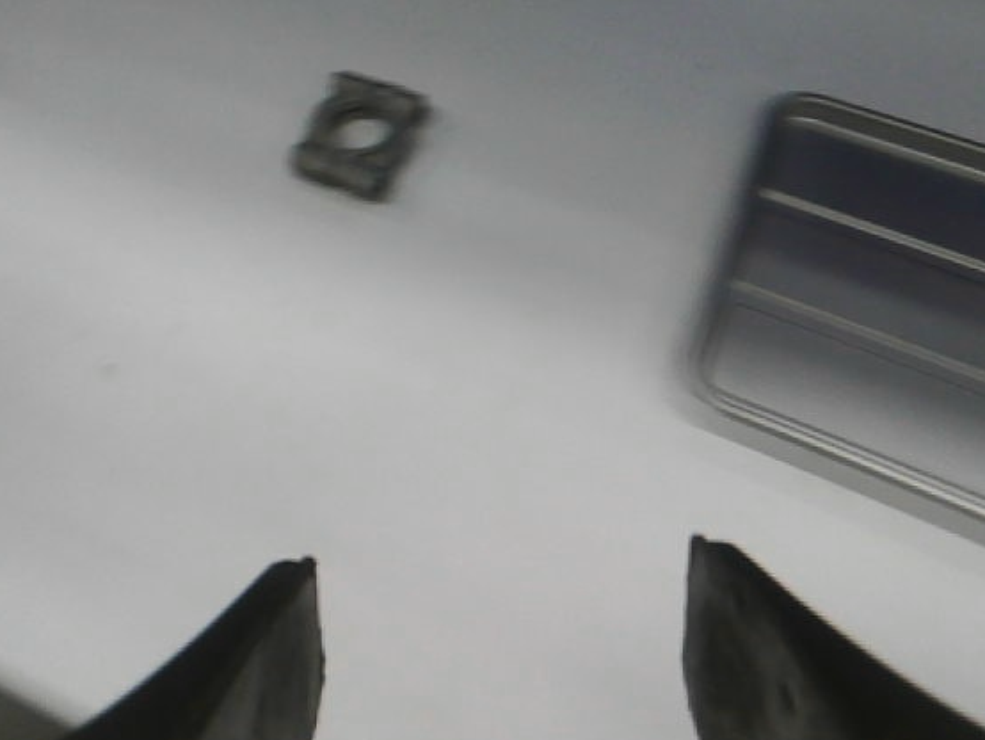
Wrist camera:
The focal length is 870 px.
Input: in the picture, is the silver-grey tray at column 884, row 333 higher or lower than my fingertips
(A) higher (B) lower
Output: (A)
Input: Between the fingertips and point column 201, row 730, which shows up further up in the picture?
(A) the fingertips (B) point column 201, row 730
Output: (A)
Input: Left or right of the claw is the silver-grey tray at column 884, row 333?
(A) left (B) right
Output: (B)
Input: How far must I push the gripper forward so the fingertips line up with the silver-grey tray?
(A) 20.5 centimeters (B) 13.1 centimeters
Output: (A)
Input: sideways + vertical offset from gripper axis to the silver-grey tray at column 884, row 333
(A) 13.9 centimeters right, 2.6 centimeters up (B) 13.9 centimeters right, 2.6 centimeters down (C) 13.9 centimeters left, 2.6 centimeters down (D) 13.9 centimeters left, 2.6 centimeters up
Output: (B)
